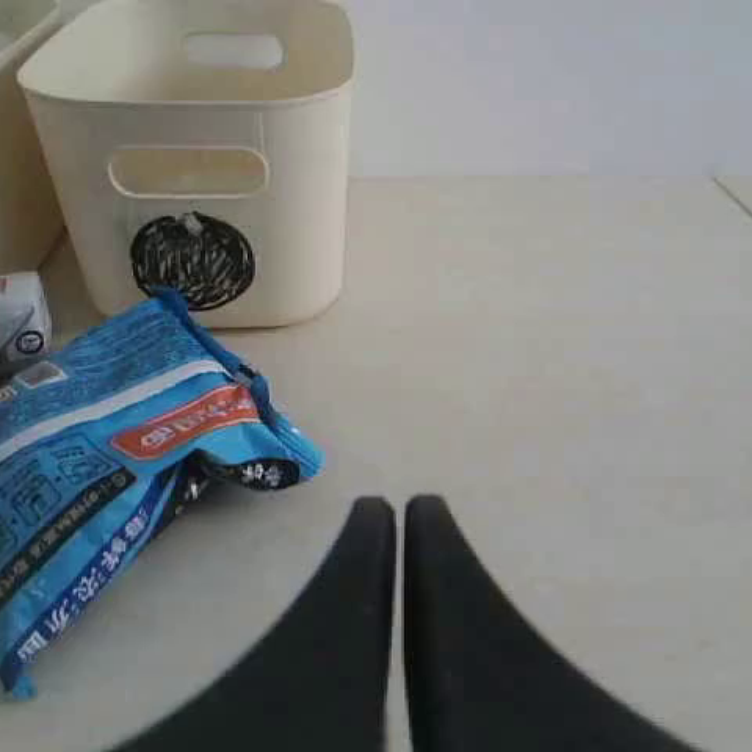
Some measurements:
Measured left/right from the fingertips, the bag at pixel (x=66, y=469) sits 13.4cm to the left.
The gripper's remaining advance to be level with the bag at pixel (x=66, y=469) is 17.1cm.
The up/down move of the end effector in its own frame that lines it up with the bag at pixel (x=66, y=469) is 8.3cm down.
